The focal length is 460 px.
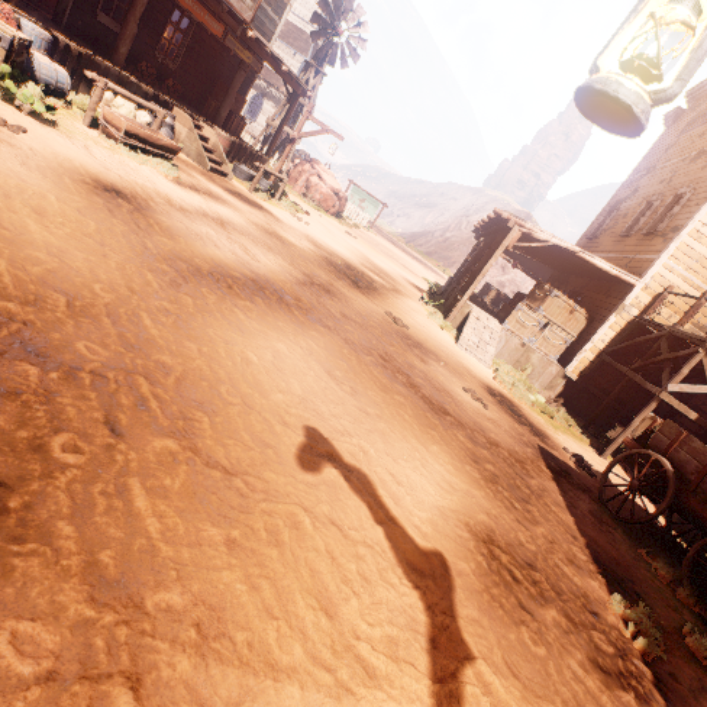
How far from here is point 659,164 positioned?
60.2 feet

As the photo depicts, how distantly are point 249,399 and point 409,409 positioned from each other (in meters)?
2.54

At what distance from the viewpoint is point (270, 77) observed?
37.9 m

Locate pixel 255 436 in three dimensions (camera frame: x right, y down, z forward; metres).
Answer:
(-0.70, 0.61, 3.35)

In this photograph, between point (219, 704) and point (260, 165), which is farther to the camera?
point (260, 165)

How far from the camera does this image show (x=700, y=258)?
12.8 metres

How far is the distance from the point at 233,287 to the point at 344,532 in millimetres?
3820

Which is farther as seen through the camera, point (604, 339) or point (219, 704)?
point (604, 339)

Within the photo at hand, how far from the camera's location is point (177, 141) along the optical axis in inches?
521

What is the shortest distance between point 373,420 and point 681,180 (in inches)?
633

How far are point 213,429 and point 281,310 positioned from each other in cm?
331

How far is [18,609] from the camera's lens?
5.29ft

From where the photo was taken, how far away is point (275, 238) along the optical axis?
34.6 ft

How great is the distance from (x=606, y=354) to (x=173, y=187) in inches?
479

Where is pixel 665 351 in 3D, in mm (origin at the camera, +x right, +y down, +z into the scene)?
(7500, -33, 10933)

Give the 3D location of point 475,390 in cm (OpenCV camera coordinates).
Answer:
(241, 74, 900)

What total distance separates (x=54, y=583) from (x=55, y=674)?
338 mm

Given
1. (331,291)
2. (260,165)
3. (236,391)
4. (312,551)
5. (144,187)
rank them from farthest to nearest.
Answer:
(260,165), (331,291), (144,187), (236,391), (312,551)

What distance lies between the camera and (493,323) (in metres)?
14.0

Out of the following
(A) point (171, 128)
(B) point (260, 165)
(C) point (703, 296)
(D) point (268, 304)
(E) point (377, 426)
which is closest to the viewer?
(E) point (377, 426)

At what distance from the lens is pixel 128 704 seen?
4.97 feet

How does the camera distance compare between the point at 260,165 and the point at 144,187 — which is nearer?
the point at 144,187

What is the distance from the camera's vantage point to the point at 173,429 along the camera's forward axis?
289 cm
